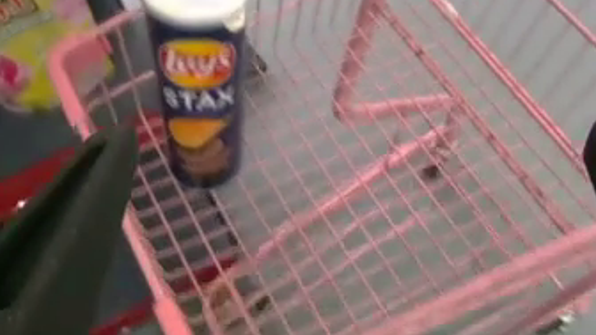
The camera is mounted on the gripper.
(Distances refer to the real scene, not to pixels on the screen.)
Operator: Please determine how far apart the point at (238, 195) and the point at (39, 105) are.
Robot: About 0.533 m.
Operator: Based on this photo, what's the distance between the point at (240, 280) and the point at (286, 139)?
Robot: About 0.342 m.
Operator: The point at (286, 139) vs the point at (39, 105), which is nearer the lens?
Robot: The point at (39, 105).
Operator: Report the depth value at the point at (238, 195).
Robot: About 1.155 m.
Operator: What's the depth of the point at (240, 280) in this frame?
Robot: About 1.018 m.
Operator: Depth-wise, which is further back, the point at (595, 323) or the point at (31, 25)?
Robot: The point at (595, 323).
